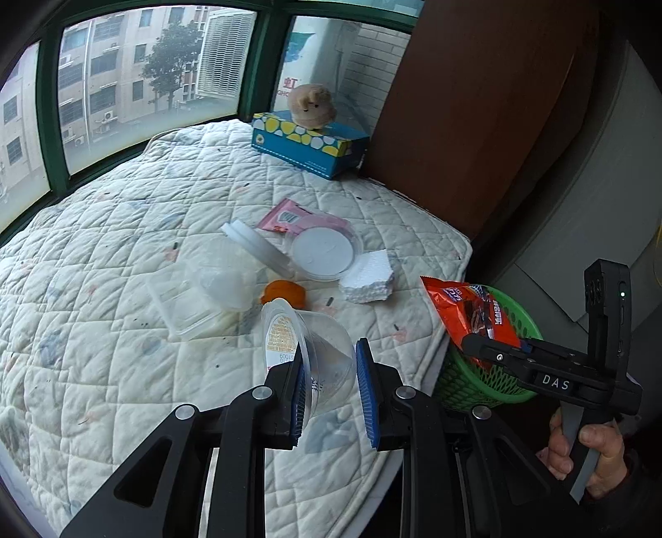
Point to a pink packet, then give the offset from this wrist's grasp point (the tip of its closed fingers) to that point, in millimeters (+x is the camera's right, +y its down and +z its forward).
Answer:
(289, 215), offset (-57, -130, 223)

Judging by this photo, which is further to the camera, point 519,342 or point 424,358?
point 424,358

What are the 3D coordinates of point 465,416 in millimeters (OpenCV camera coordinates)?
(46, 46, 69)

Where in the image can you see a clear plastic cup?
(306, 344)

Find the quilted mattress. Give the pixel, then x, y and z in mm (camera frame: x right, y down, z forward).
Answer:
(124, 231), at (-308, -75, 285)

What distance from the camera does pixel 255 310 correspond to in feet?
0.88

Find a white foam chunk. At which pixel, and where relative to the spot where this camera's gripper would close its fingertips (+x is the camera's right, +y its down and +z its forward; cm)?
(368, 278), offset (4.5, -3.9, 16.4)

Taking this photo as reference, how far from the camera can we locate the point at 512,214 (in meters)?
0.70

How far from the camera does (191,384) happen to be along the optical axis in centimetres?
19.8

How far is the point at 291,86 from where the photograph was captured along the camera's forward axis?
805mm

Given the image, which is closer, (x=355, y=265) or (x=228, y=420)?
(x=228, y=420)

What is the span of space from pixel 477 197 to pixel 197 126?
716 millimetres

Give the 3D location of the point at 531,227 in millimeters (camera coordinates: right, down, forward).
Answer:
(631, -171, 603)

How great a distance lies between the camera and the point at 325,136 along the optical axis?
0.42 metres

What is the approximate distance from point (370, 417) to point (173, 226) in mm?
364

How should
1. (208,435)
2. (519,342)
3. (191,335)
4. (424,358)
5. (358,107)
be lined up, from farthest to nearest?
(358,107) > (424,358) > (191,335) > (519,342) > (208,435)

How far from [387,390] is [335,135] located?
0.49m

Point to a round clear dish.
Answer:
(327, 253)

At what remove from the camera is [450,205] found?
1.578 ft

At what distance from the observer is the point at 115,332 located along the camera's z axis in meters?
0.20

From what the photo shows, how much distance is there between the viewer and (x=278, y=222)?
350 millimetres

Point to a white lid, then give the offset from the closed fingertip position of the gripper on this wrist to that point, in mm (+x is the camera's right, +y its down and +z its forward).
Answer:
[256, 246], offset (-68, -67, 97)

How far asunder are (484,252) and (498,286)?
0.541 feet
